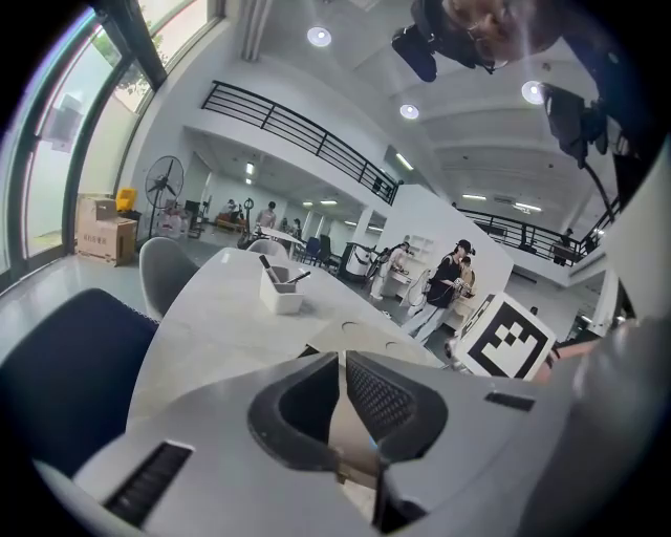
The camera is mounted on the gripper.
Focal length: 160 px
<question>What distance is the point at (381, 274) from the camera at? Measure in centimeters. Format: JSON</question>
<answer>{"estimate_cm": 351.0}</answer>
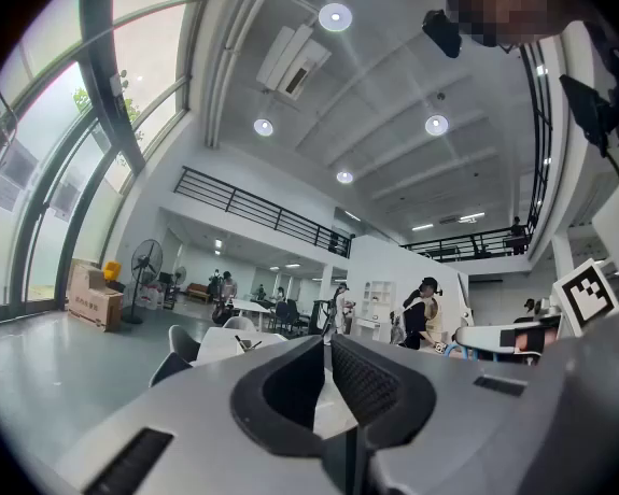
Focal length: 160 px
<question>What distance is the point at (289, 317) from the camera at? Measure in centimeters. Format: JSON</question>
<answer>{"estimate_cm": 349.2}</answer>
